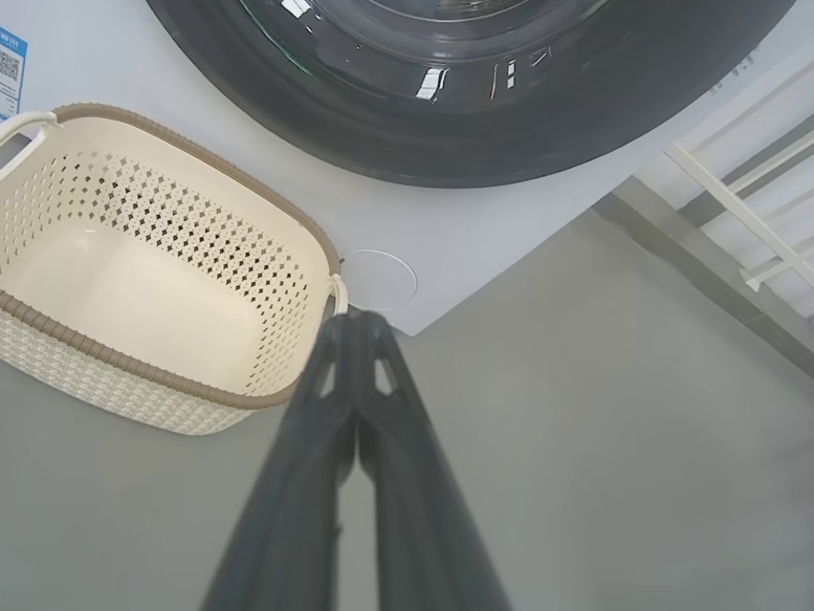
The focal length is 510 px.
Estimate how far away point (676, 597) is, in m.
0.68
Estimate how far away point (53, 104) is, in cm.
47.1
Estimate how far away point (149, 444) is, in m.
0.43
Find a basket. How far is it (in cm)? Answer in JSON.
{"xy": [144, 269], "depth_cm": 52.7}
